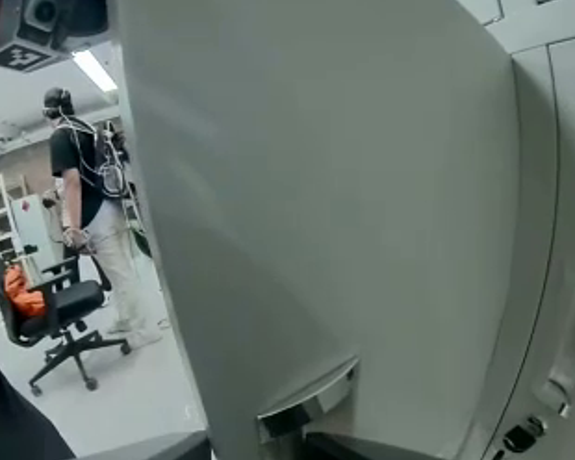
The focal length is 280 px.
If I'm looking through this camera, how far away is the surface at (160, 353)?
Close to 143.6 cm.

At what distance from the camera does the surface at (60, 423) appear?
I'd say 84.9 cm.

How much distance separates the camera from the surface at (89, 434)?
It's roughly 82.0 cm from the lens.

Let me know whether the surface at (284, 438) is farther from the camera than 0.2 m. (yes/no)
No.

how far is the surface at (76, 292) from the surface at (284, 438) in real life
Close to 168.6 cm.

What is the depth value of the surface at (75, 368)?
Close to 125.6 cm.

